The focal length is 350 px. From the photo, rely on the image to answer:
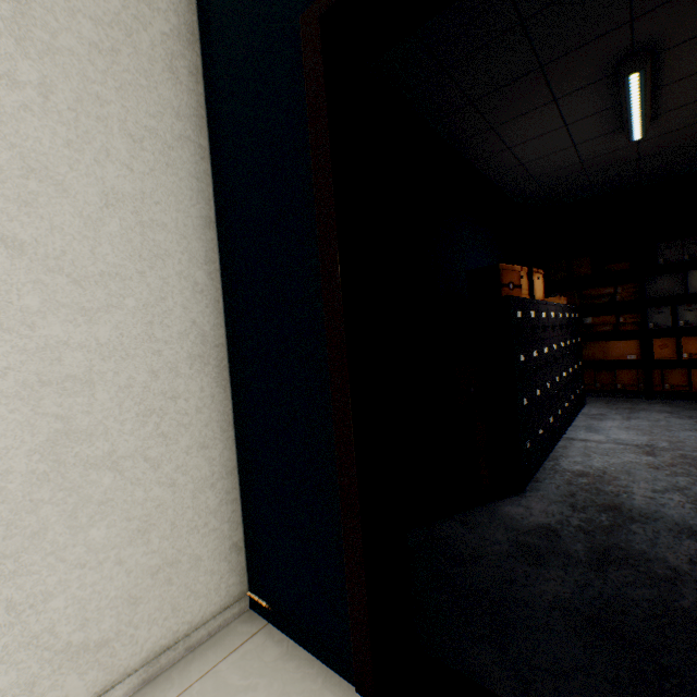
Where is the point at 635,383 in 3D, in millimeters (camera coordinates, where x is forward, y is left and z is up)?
(4883, -4021, -496)

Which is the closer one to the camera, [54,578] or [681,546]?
[54,578]

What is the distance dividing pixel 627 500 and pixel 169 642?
2535 millimetres

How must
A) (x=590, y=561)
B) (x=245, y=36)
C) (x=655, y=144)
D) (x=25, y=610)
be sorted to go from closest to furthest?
(x=25, y=610), (x=245, y=36), (x=590, y=561), (x=655, y=144)

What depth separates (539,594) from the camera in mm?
1455

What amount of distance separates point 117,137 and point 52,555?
138 cm

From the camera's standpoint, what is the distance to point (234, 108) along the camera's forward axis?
1.36 meters

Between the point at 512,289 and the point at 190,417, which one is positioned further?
the point at 512,289

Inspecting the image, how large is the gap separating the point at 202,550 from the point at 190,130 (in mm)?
1700

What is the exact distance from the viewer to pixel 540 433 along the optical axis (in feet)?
9.21

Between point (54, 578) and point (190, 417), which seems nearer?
point (54, 578)

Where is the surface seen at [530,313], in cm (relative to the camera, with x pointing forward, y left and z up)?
(276, -144, 28)

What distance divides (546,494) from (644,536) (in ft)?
1.83

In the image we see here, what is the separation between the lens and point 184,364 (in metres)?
1.37

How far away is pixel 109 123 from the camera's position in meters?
1.21

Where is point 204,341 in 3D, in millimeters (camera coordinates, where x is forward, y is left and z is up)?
(1432, 593, 29)

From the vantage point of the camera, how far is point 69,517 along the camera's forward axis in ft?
3.53

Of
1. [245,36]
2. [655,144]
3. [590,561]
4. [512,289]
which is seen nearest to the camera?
[245,36]

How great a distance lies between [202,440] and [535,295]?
3.01m

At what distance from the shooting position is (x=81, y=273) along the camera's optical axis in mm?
1130

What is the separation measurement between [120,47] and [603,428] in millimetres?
4619

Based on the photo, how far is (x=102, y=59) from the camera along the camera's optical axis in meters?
1.21

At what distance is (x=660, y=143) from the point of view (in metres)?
3.71
